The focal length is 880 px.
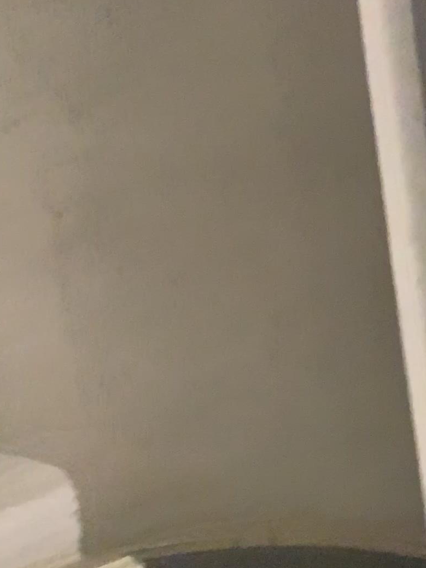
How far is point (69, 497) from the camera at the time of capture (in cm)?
162

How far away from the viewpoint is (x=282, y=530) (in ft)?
7.63

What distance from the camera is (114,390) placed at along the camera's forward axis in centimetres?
244

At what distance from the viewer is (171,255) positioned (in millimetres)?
2398

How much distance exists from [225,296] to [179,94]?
1.77 feet

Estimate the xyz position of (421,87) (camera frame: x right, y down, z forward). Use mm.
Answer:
(509, -480, 2139)

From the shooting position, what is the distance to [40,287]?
2421 millimetres

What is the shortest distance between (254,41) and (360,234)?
22.4 inches

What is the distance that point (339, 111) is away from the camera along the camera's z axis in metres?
2.12

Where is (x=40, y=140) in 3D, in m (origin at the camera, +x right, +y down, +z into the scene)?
(-0.46, -0.38, 2.42)

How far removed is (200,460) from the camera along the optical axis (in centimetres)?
241

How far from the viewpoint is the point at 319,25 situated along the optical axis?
2136 millimetres

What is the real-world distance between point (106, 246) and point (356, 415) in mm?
816

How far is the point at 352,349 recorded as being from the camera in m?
2.17

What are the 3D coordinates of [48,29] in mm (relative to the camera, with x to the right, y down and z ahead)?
(-431, -670, 2412)
